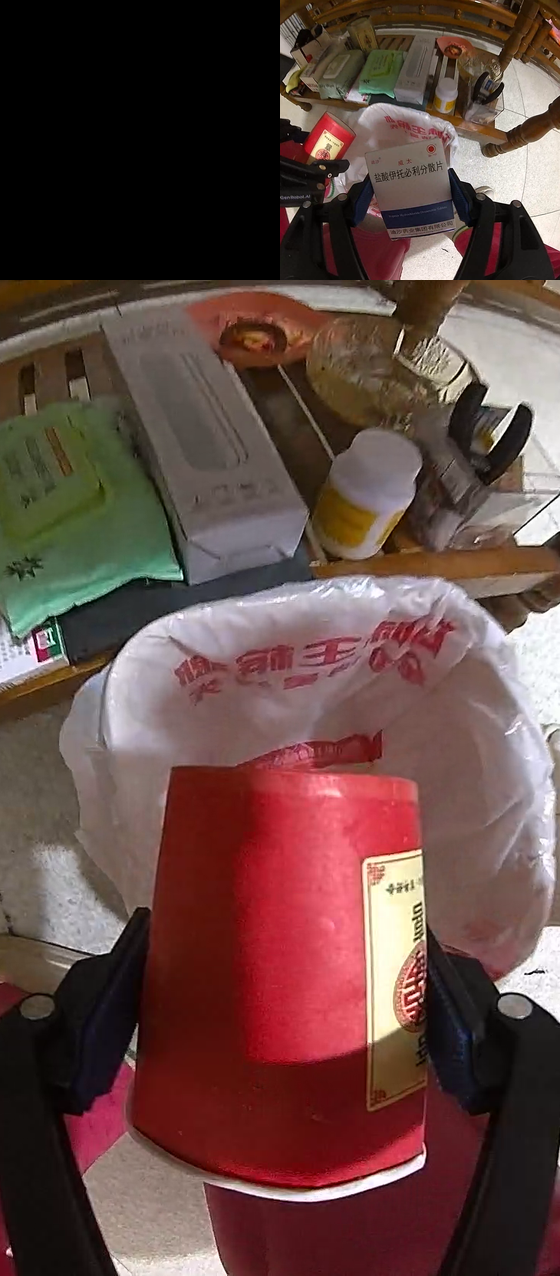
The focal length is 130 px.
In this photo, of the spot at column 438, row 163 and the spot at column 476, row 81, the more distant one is the spot at column 476, row 81.
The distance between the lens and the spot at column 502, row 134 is 30.9 cm.
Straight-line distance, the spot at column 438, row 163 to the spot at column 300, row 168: 11.5 cm.
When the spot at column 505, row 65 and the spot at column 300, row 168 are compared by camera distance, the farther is the spot at column 505, row 65.
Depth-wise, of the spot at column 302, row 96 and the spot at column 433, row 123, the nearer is the spot at column 433, row 123.
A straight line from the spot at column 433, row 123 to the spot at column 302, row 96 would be 52.9 cm long.
